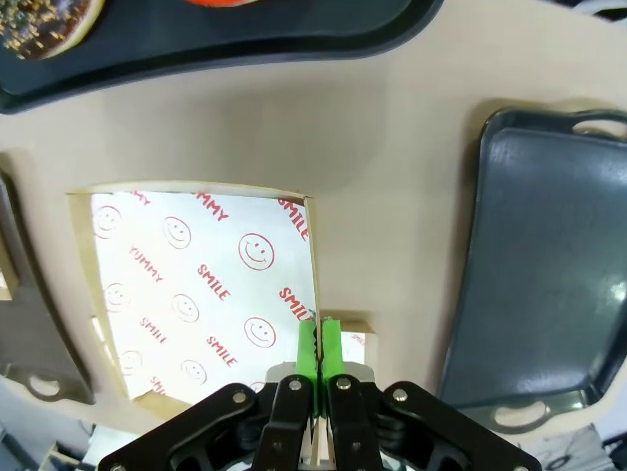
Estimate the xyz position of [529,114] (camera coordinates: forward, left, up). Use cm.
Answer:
(24.5, -17.3, 9.8)

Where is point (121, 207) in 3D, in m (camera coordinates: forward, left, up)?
(0.147, 0.086, 0.013)

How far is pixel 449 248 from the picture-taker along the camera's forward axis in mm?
326

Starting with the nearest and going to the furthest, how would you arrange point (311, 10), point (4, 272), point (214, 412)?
point (214, 412) < point (311, 10) < point (4, 272)

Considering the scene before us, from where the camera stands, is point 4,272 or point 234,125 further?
point 4,272

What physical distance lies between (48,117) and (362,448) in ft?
1.318

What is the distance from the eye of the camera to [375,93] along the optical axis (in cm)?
27.5

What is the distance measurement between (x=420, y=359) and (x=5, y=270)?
52.7 centimetres

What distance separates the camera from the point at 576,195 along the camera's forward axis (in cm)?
28.7

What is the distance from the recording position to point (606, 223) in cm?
29.4

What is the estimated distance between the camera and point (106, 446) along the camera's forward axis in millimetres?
617

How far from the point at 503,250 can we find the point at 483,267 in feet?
0.085

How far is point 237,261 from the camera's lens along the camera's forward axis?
13.9 centimetres

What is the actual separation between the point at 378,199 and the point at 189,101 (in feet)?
0.605

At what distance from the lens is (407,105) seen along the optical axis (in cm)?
27.6

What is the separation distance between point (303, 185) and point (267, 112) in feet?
0.228

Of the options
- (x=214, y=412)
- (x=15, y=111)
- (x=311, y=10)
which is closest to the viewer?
(x=214, y=412)

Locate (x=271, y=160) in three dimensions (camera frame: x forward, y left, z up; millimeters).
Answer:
(304, 36, 64)

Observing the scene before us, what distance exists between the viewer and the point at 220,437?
86mm

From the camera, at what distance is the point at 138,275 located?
6.07 inches

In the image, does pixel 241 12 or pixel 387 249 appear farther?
pixel 387 249

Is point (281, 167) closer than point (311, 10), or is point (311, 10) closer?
point (311, 10)

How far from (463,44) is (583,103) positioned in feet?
0.432
